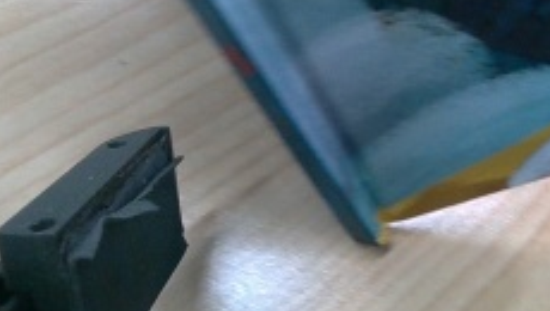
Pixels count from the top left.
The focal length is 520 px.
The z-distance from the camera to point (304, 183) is 11.5 cm.
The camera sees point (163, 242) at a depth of 8.9 cm.
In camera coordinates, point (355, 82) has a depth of 9.6 cm.
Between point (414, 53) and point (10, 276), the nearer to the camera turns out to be point (10, 276).
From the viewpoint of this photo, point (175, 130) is 12.3 cm away.
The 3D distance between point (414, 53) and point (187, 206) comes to 5.7 cm.
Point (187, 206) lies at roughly 11.4 cm from the camera.
